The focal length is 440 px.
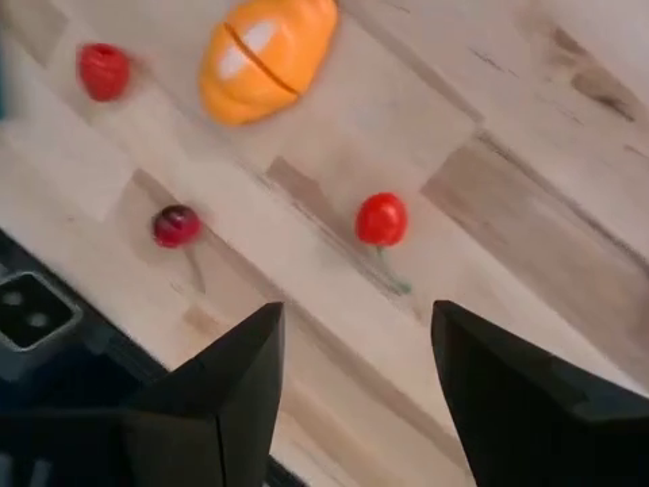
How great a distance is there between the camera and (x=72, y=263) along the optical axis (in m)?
0.260

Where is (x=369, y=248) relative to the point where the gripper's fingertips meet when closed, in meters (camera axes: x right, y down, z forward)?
(0.013, -0.016, 0.111)

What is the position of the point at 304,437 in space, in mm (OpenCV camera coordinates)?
(-12, 116, 260)

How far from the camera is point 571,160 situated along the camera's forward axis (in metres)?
0.191

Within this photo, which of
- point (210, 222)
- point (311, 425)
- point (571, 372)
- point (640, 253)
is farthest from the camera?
point (311, 425)

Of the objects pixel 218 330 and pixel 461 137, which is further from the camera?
pixel 218 330

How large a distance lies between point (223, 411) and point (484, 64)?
18.2cm

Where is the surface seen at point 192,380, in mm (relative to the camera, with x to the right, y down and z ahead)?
(-20, 21, 66)

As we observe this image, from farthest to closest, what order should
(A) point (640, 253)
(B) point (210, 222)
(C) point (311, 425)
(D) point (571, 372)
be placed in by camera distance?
1. (C) point (311, 425)
2. (B) point (210, 222)
3. (A) point (640, 253)
4. (D) point (571, 372)

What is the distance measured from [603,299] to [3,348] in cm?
29.3

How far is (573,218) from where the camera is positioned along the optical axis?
0.197 m

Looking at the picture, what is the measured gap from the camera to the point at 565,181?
19.4 centimetres

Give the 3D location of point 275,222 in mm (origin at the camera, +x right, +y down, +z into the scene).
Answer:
(-26, -11, 227)

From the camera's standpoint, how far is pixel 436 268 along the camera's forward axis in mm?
216

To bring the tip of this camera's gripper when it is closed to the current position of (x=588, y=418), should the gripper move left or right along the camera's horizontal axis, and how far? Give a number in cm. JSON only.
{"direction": "right", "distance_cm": 2.3}

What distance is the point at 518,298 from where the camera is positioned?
21.2 centimetres

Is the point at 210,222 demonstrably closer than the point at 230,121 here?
No

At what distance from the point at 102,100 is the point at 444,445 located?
10.11 inches

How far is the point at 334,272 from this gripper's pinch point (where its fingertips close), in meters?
0.119

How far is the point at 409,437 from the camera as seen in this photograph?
246 mm

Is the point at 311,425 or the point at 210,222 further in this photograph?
the point at 311,425

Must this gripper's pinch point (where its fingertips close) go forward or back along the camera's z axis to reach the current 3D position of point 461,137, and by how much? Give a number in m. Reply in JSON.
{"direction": "forward", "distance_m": 0.089}

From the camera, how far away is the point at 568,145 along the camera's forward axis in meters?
0.190

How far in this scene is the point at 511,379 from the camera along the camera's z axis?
0.227 ft

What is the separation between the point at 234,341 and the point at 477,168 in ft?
0.510

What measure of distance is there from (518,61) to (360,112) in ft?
0.230

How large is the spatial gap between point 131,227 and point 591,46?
23.9cm
